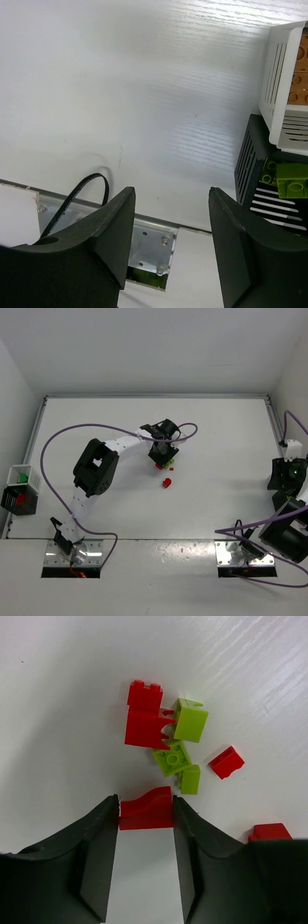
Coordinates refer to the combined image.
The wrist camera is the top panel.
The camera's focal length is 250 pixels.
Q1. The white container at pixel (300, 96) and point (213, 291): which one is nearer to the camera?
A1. The white container at pixel (300, 96)

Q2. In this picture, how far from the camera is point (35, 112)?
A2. 31.9 cm

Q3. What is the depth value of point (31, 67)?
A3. 29.6 cm

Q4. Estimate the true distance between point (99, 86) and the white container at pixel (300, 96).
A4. 20.6 cm

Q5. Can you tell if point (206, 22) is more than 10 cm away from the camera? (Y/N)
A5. Y

